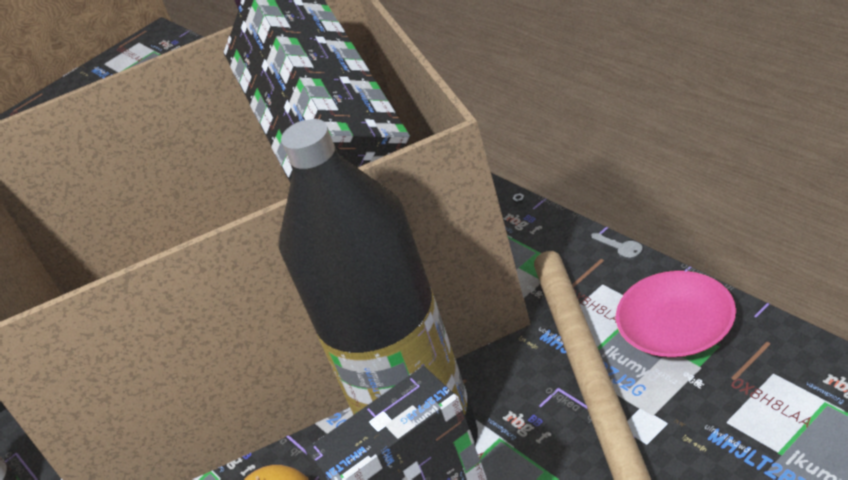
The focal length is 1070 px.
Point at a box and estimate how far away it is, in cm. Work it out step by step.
Pixel: (310, 79)
Edge pixels: (253, 109), (358, 55)
Apparent span = √((358 - 253)² + (109 - 55)²) = 118 px
Actual span ≈ 9.9 cm
Depth = focal length · actual span / apparent span = 1070 · 9.9 / 118 = 89.8 cm
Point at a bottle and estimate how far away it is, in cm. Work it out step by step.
Pixel: (360, 274)
Edge pixels: (307, 311), (424, 271)
Apparent span = √((424 - 307)² + (311 - 271)²) = 124 px
Actual span ≈ 8.3 cm
Depth = focal length · actual span / apparent span = 1070 · 8.3 / 124 = 71.6 cm
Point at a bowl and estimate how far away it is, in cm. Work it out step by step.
Pixel: (675, 314)
Edge pixels: (616, 314), (734, 314)
Apparent span = 734 - 616 = 118 px
Actual span ≈ 9.4 cm
Depth = focal length · actual span / apparent span = 1070 · 9.4 / 118 = 85.2 cm
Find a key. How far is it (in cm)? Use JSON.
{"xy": [622, 248], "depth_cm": 97.1}
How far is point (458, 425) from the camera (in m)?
0.668
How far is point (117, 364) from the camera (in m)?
0.804
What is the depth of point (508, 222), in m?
1.042
